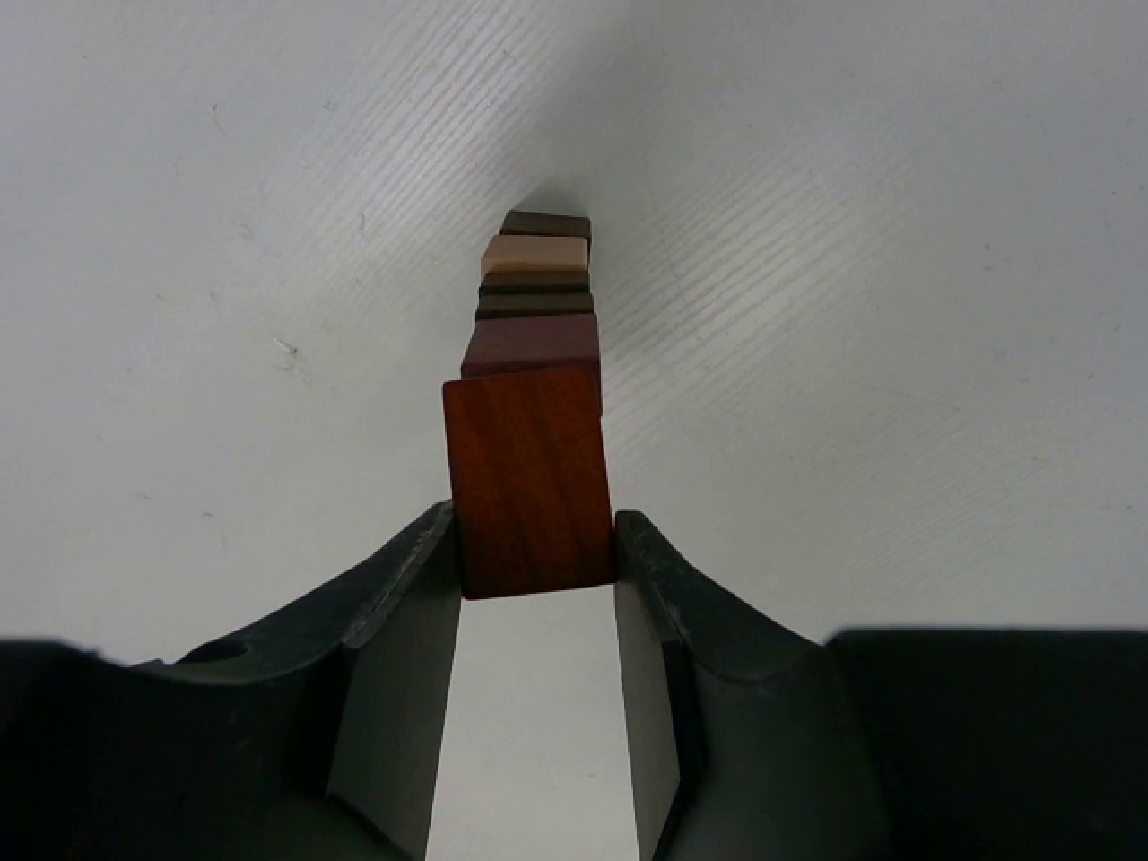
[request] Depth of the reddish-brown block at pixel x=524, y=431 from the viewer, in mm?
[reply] 139mm
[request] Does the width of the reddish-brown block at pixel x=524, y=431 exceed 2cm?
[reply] yes
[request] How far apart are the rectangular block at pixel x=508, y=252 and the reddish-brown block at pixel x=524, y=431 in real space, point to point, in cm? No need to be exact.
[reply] 8cm
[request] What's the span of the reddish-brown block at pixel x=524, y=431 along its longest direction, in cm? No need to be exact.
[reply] 4cm
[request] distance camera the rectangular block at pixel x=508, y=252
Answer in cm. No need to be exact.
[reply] 20cm
